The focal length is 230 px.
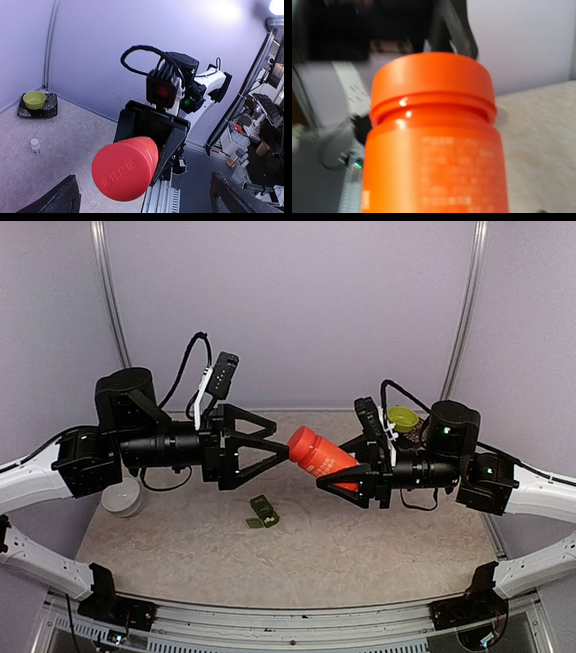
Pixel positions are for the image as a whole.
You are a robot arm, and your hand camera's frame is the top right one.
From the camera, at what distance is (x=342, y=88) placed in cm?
74.0

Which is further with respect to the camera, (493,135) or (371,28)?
(371,28)

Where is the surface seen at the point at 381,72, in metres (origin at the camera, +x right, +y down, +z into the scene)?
(-0.018, -0.012, 0.082)

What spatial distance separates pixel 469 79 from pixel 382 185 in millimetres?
42

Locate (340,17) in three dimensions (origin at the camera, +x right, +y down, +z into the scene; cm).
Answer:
(-6.8, -6.6, 15.5)

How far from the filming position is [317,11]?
0.481ft

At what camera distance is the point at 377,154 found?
66mm

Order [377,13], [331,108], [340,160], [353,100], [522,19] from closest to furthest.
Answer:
[377,13], [353,100], [340,160], [522,19], [331,108]

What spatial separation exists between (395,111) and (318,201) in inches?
21.83

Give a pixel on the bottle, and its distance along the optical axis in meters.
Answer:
(434,146), 0.059 meters

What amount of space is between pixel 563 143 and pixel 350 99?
544mm

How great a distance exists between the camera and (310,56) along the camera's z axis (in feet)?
0.499

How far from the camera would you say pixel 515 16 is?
70.0 cm

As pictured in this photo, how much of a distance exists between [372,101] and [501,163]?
0.049 metres

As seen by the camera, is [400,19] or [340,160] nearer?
[400,19]

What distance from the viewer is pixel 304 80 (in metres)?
0.703

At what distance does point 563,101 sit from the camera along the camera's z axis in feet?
2.281

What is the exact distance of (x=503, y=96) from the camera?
0.785m
